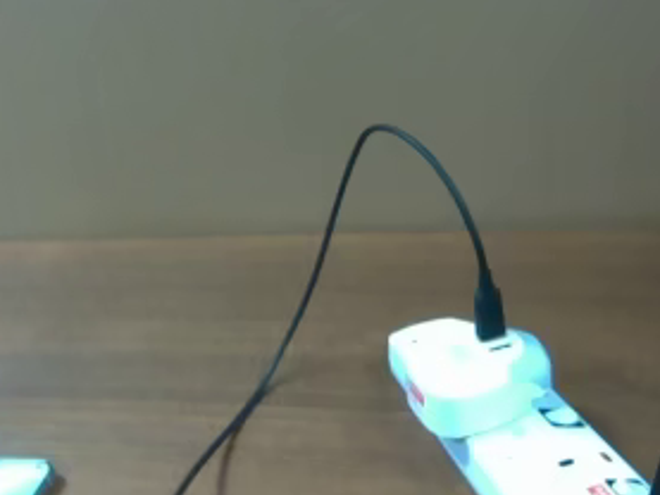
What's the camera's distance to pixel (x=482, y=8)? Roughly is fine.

About 57 cm.

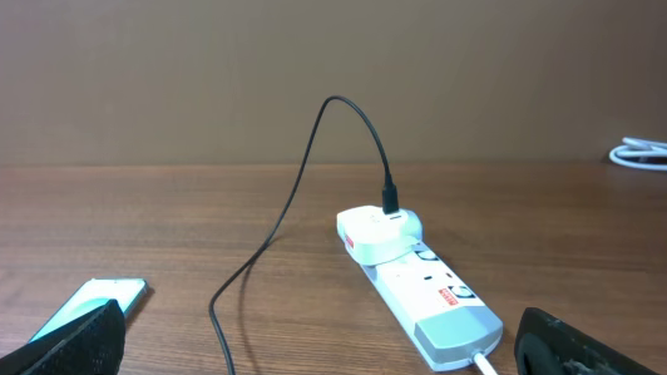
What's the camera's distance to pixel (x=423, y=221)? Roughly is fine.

About 48 cm.

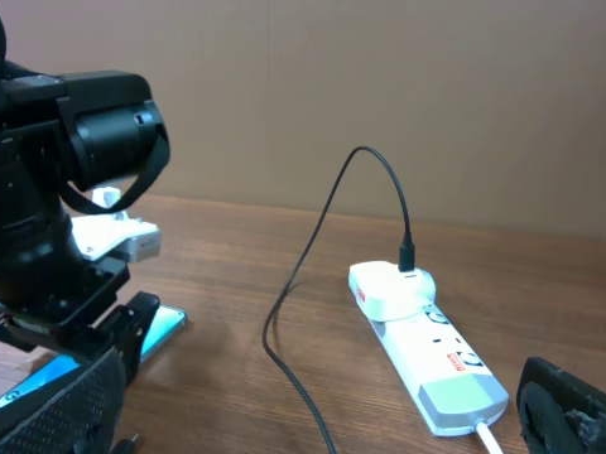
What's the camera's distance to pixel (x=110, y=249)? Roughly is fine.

About 31 cm.

